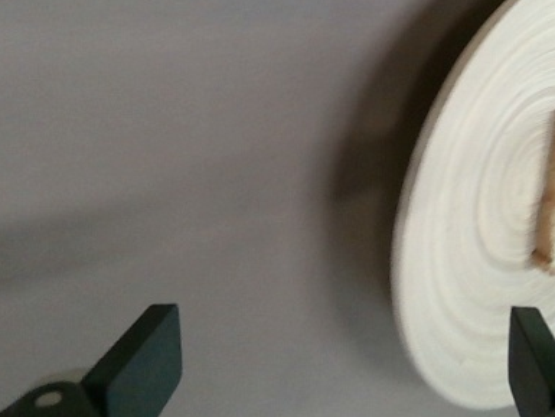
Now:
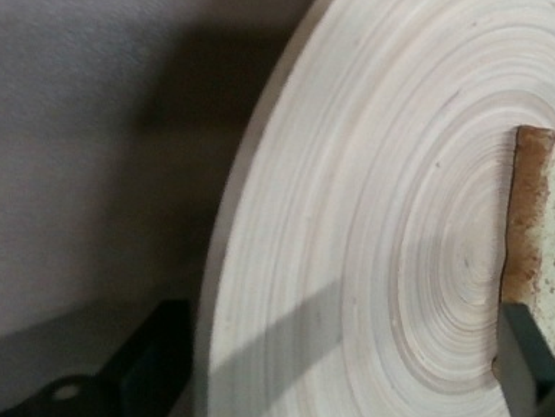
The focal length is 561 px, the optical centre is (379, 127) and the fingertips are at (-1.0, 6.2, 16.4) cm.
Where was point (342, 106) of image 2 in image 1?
[462, 107]
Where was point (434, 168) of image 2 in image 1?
[505, 134]
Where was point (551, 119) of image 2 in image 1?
out of view
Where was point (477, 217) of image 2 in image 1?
[529, 164]
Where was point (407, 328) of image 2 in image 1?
[481, 227]
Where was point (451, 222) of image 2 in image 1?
[513, 167]
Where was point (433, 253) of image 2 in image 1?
[500, 185]
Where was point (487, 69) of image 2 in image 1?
[542, 75]
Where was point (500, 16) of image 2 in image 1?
[553, 43]
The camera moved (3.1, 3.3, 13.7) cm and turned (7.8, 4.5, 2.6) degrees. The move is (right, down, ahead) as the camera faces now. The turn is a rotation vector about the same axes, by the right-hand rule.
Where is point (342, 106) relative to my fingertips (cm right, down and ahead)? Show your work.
Same point in image 1: (462, 107)
Lens distortion: small
With the camera's turn undone = (462, 107) rotated by (-7.8, -4.5, -2.6) degrees = (418, 181)
Parallax in x = 418 - 342 = 76 px
Pixels from centre = 418 - 379 = 39 px
Depth = (focal length × move right - pixels from centre × move ahead) / parallax = (561 × 3.1 - 39 × 13.7) / 76 = (1739.1 - 534.3) / 76 = 1204.8 / 76 = 15.9 cm
Right of the camera = (x - centre x) × depth / focal length = (342 - 379) × 15.9 / 561 = -1.0 cm
Down from the camera = (y - centre y) × depth / focal length = (106 - 127) × 15.9 / 561 = -0.6 cm
From the fingertips = (right, down, depth) - fingertips = (-1.0, -0.6, 15.9) - (-1.0, 6.2, 16.4) = (0.0, -6.8, -0.5) cm
Between the fingers? no
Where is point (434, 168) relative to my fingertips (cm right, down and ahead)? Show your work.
Same point in image 1: (505, 134)
Lens distortion: small
With the camera's turn undone = (505, 134) rotated by (-7.8, -4.5, -2.6) degrees = (462, 206)
Parallax in y = 206 - 168 = 38 px
Pixels from centre = 206 - 127 = 79 px
Depth = (focal length × move down - pixels from centre × move ahead) / parallax = (561 × 3.3 - 79 × 13.7) / 38 = (1851.3 - 1082.3) / 38 = 769 / 38 = 20.2 cm
Right of the camera = (x - centre x) × depth / focal length = (434 - 379) × 20.2 / 561 = 2.0 cm
Down from the camera = (y - centre y) × depth / focal length = (168 - 127) × 20.2 / 561 = 1.5 cm
From the fingertips = (right, down, depth) - fingertips = (2.0, 1.5, 20.2) - (-1.0, 6.2, 16.4) = (3.0, -4.7, 3.8) cm
Between the fingers? no
